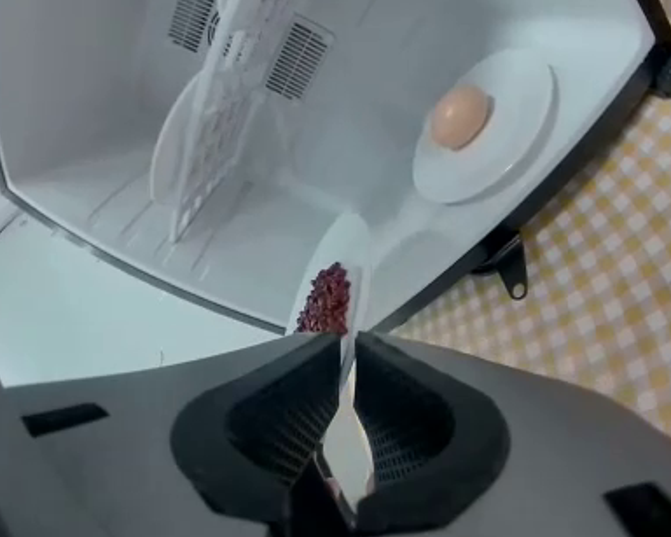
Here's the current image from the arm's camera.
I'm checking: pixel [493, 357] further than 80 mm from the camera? Yes
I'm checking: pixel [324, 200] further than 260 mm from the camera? Yes
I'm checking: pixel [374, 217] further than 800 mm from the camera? No
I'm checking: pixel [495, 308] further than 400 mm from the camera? No
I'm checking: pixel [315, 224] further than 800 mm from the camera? No
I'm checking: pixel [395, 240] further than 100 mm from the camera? Yes
